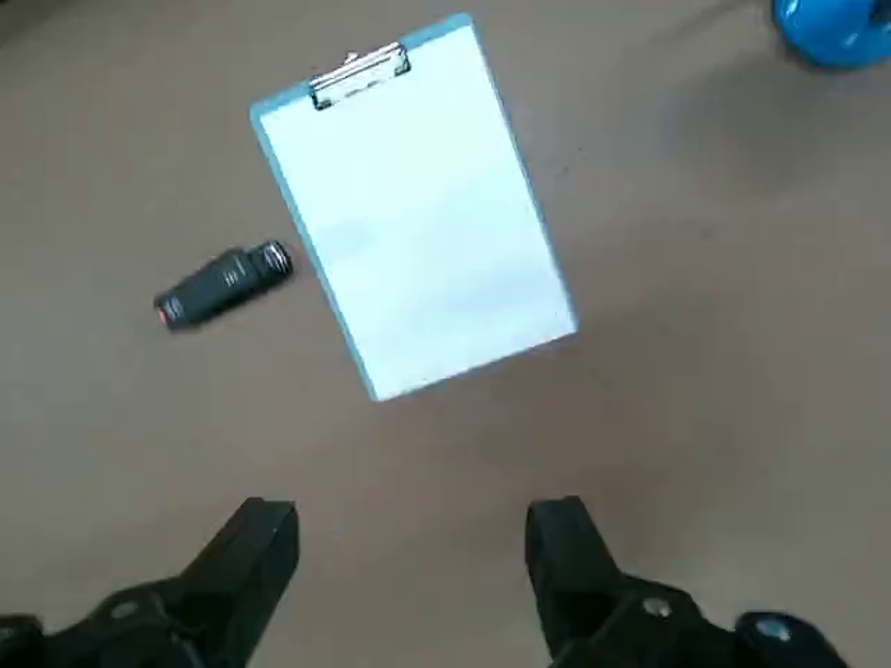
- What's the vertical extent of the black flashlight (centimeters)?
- 8.1 cm
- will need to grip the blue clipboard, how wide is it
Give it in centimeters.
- 22.1 cm
